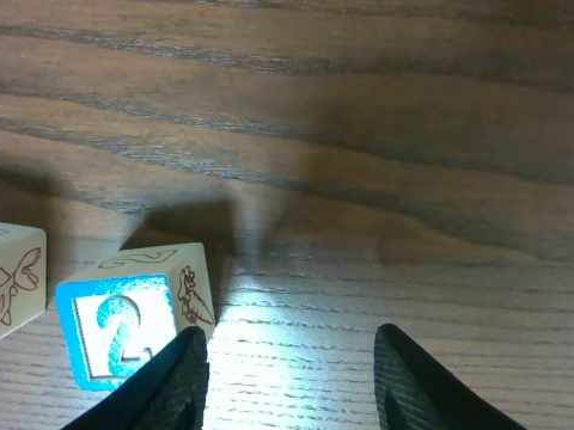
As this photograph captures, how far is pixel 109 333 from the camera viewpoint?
0.309 feet

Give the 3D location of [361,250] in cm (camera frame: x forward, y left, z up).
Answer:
(11.6, -2.2, -1.1)

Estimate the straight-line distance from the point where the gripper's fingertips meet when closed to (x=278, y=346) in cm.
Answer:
3.0

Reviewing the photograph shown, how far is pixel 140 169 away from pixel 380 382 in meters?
0.09

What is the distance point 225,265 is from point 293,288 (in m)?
0.02

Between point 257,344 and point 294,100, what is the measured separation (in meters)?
0.08

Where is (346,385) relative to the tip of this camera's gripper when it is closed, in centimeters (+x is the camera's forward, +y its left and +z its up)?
(3.0, -1.9, -2.0)

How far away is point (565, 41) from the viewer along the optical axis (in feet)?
0.34

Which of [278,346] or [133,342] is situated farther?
[278,346]

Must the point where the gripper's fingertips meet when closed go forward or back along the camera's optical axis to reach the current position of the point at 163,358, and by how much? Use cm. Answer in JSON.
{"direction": "back", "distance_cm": 2.0}

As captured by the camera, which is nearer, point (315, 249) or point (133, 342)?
point (133, 342)

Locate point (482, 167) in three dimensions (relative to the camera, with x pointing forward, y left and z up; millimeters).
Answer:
(109, -55, 13)

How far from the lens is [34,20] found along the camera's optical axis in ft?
0.37

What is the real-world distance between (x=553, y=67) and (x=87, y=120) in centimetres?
13.3

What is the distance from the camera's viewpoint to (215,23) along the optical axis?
10.9 centimetres

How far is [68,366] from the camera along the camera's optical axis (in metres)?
0.13

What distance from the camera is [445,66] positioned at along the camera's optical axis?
0.11 m

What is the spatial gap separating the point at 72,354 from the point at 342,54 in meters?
0.11

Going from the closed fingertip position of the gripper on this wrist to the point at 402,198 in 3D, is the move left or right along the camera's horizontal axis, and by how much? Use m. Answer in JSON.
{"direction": "right", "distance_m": 0.034}

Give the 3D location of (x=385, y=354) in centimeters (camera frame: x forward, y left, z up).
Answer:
(8.5, -2.2, -3.1)

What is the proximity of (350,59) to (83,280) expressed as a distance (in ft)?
0.30

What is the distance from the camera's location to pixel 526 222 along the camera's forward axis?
111 millimetres

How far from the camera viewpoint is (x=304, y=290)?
4.73 inches

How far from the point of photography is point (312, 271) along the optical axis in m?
0.12
